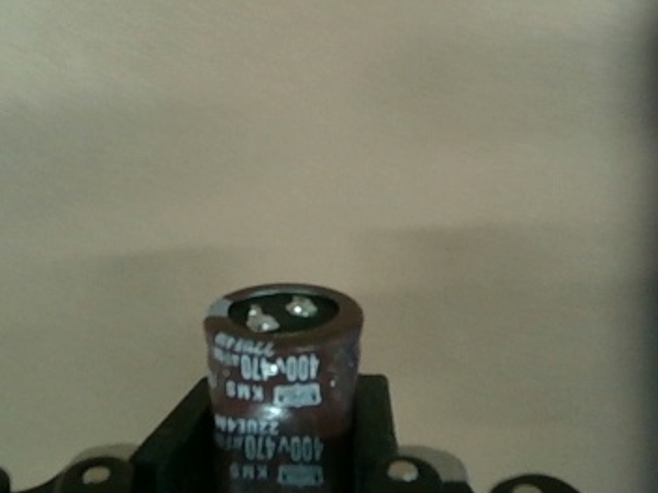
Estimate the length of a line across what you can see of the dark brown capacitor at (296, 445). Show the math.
Actual size ≈ 2.3 cm
Opposite edges: (215, 445), (346, 445)
Size in pixels = 346 - 215 = 131 px
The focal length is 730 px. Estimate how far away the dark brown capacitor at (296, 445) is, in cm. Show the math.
Depth = focal length * actual size / size in pixels = 730 * 2.3 / 131 = 12.8 cm
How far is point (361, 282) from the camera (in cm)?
22.0
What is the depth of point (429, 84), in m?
0.21
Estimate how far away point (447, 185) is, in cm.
21.5
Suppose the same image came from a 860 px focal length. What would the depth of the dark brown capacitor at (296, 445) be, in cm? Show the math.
Depth = focal length * actual size / size in pixels = 860 * 2.3 / 131 = 15.1 cm
